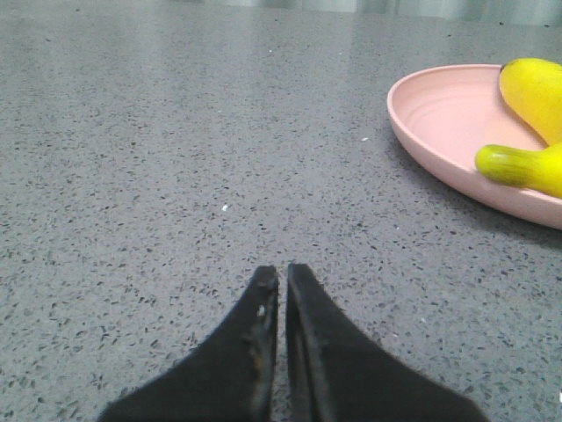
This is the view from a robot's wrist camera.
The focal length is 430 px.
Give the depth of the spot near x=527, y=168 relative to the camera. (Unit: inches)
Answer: about 7.5 inches
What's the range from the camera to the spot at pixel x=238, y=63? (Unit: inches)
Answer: about 16.2 inches
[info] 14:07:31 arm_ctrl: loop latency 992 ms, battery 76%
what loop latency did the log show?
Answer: the loop latency was 992 ms.
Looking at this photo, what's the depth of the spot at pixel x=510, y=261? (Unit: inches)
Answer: about 7.9 inches
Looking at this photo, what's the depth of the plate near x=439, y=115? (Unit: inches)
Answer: about 12.2 inches
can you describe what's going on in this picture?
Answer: a pink dish holding something yellow sits off to the right on a grey speckled surface, partly cut off by the edge of the photo. the dark tips of a gripper poke in from the bottom, and most of the surface in between is empty.
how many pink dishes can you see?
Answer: there's one pink dish.
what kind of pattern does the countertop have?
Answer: it's grey with lots of little light and dark speckles.
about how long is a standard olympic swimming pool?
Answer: 50 metres
